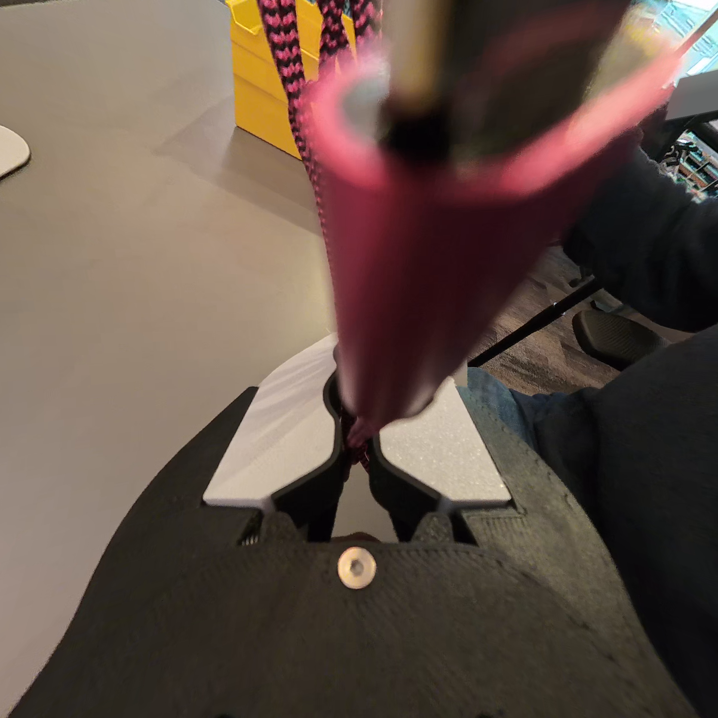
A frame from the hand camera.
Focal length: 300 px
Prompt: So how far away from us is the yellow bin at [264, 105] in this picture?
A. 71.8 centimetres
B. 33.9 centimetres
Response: B. 33.9 centimetres

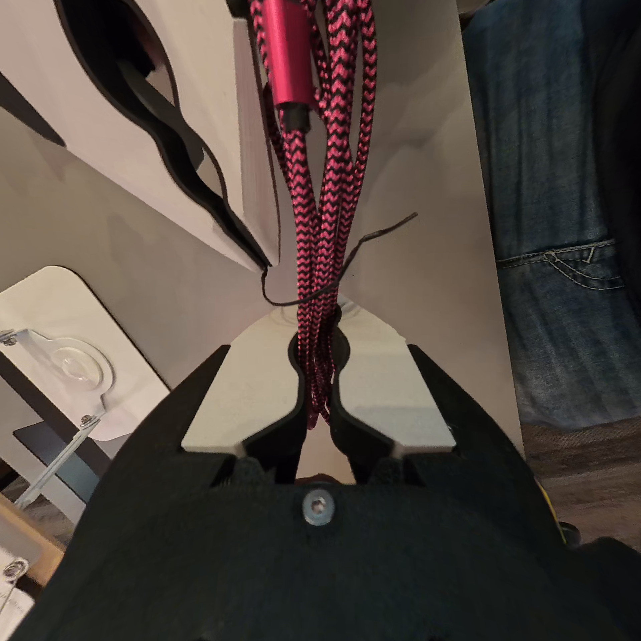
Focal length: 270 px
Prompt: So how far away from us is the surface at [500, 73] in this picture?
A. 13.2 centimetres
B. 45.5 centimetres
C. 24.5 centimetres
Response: C. 24.5 centimetres

